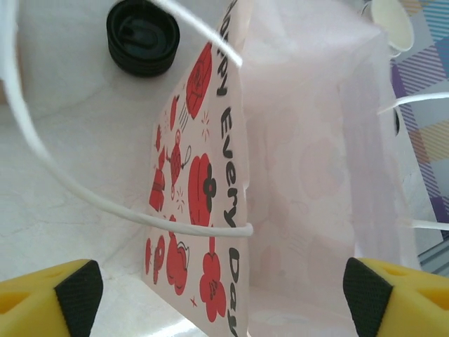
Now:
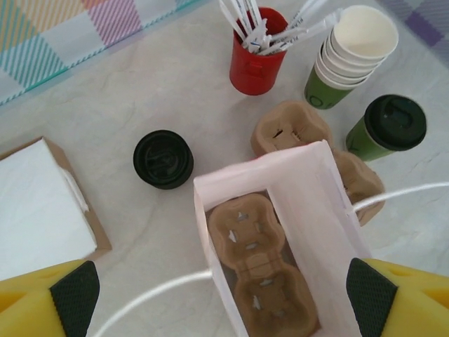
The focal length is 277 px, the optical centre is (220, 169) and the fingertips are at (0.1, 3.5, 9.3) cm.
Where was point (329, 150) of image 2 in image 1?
[383, 44]
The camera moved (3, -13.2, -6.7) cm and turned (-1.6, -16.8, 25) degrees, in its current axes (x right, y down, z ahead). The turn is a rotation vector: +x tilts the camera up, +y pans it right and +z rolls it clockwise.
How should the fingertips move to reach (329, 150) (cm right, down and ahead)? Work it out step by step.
Match in image 1: (383, 44)
Lens distortion: small
With the camera's turn undone = (383, 44) rotated by (1.6, 16.8, -25) degrees = (424, -86)
Disparity in y = -86 - 150 = -236 px
Pixels from centre = -86 - 169 = -255 px
Depth = (focal length * move down - pixels from centre * move ahead) / disparity = (277 * (-13.2) - (-255) * (-6.7)) / (-236) = (-3656.4 - 1708.5) / (-236) = -5364.9 / (-236) = 22.7 cm
Right of the camera = (x - centre x) * depth / focal length = (329 - 220) * 22.7 / 277 = 8.9 cm
Down from the camera = (y - centre y) * depth / focal length = (150 - 169) * 22.7 / 277 = -1.6 cm
From the fingertips = (right, down, depth) - fingertips = (8.9, -1.6, 22.7) - (0.1, 3.5, 9.3) = (8.8, -5.1, 13.4) cm
Between the fingers? no
